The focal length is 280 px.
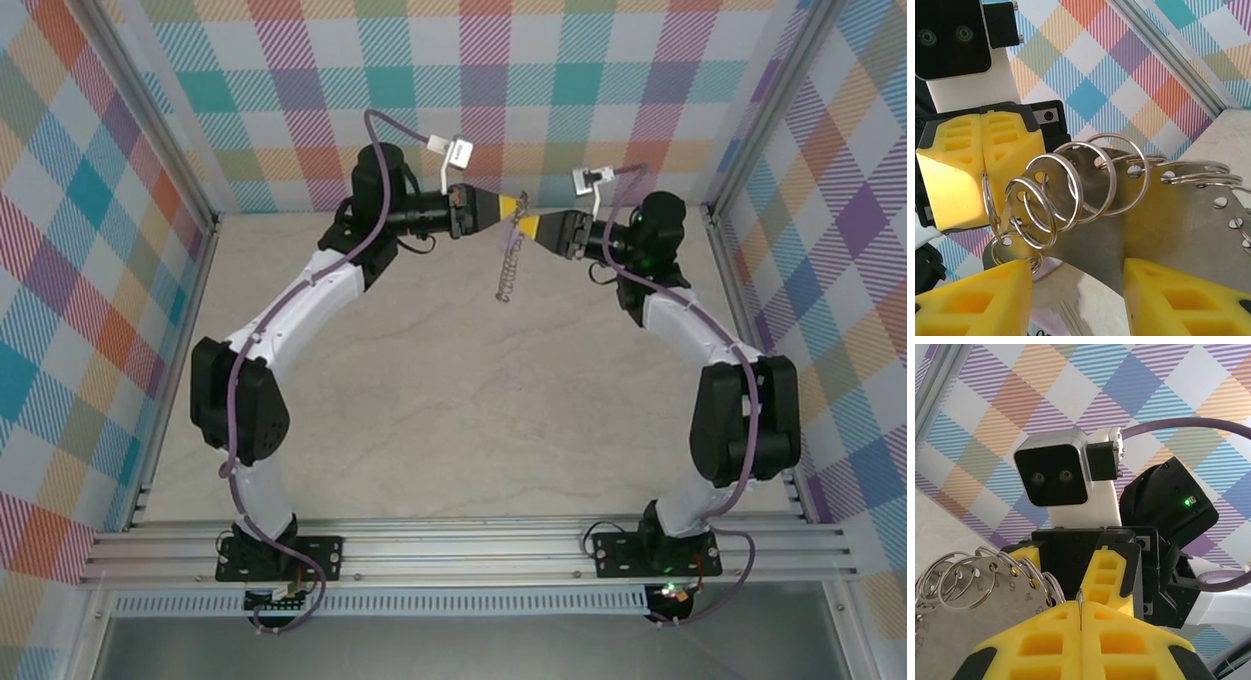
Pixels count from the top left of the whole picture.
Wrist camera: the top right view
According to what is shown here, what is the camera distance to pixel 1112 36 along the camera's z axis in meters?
0.74

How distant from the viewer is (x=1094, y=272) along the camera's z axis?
9.8 cm

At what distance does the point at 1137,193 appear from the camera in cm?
9.3

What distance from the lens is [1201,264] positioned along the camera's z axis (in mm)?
104

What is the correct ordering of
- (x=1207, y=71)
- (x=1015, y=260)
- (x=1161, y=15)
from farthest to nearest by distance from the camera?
(x=1207, y=71) → (x=1161, y=15) → (x=1015, y=260)

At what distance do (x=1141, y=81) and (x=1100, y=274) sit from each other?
758 mm

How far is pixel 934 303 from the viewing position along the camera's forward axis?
0.06m

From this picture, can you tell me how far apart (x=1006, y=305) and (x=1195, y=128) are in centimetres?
87.0

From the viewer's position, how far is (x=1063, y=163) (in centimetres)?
8.2

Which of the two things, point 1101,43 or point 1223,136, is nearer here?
point 1223,136

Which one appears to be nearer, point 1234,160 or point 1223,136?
point 1234,160

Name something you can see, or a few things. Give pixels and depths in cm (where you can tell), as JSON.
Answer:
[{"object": "keyring", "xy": [1238, 180]}, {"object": "grooved metal blade", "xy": [1089, 241], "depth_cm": 9.5}]

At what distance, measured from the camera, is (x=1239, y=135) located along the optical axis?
64.8 cm

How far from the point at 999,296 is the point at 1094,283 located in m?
0.67

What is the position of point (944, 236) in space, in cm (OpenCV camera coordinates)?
(-41.1, 20.4, 79.3)

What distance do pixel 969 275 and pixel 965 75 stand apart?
0.83m

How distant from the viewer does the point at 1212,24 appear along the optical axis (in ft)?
1.88

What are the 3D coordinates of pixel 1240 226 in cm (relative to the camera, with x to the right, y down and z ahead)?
(5.8, 2.2, 10.4)
